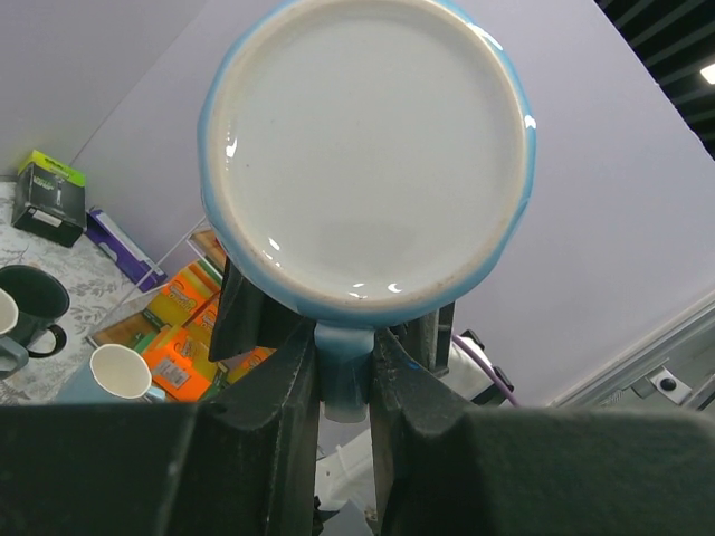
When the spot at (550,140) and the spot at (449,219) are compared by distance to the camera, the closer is the spot at (449,219).
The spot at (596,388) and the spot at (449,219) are 86 centimetres apart.
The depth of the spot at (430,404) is 8 centimetres.
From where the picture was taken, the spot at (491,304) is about 84 centimetres away.
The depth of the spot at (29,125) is 77 centimetres.
